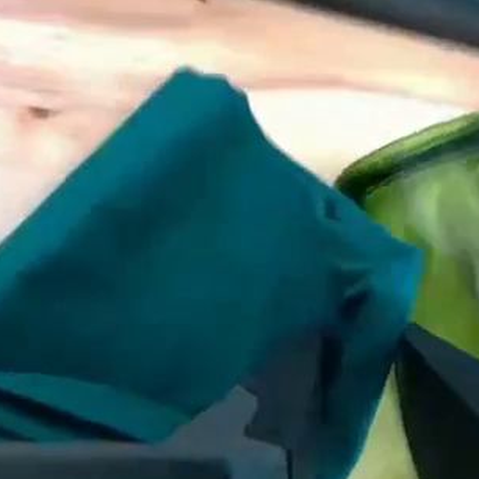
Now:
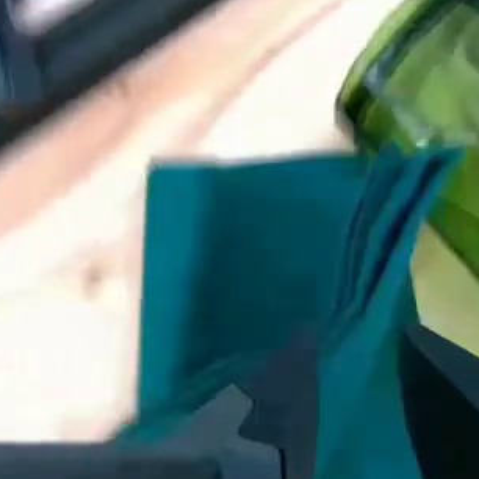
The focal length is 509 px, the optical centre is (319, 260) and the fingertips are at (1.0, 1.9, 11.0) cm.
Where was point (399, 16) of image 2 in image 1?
[447, 127]
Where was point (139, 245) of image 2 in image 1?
[114, 123]
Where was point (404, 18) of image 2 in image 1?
[451, 130]
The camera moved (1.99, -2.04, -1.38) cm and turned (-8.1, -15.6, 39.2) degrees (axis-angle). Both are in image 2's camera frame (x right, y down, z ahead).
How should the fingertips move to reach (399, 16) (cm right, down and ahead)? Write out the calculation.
Same point in image 1: (447, 127)
Lens distortion: small
Without the rotation = (447, 127) rotated by (8.1, 15.6, -39.2) degrees = (448, -73)
Disparity in y = -73 - 16 = -89 px
Pixels from centre = -73 - 260 = -333 px
Depth = (focal length * move down - pixels from centre * move ahead) / disparity = (509 * (-2.04) - (-333) * (-1.38)) / (-89) = (-1038.36 - 459.54) / (-89) = -1497.9 / (-89) = 16.8 cm
Right of the camera = (x - centre x) * depth / focal length = (399 - 319) * 16.8 / 509 = 2.6 cm
Down from the camera = (y - centre y) * depth / focal length = (16 - 260) * 16.8 / 509 = -8.1 cm
Offset = (right, down, depth) - fingertips = (2.6, -8.1, 16.8) - (1.0, 1.9, 11.0) = (1.6, -10.0, 5.8) cm
Between the fingers? no
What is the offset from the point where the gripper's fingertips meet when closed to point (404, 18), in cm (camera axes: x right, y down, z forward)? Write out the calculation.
Same point in image 1: (451, 130)
Lens distortion: small
Without the rotation = (451, 130) rotated by (8.1, 15.6, -39.2) degrees = (454, -74)
Disparity in y = -74 - 18 = -92 px
Pixels from centre = -74 - 260 = -334 px
Depth = (focal length * move down - pixels from centre * move ahead) / disparity = (509 * (-2.04) - (-334) * (-1.38)) / (-92) = (-1038.36 - 460.92) / (-92) = -1499.28 / (-92) = 16.3 cm
Right of the camera = (x - centre x) * depth / focal length = (404 - 319) * 16.3 / 509 = 2.7 cm
Down from the camera = (y - centre y) * depth / focal length = (18 - 260) * 16.3 / 509 = -7.7 cm
Offset = (right, down, depth) - fingertips = (2.7, -7.7, 16.3) - (1.0, 1.9, 11.0) = (1.7, -9.6, 5.3) cm
Between the fingers? no
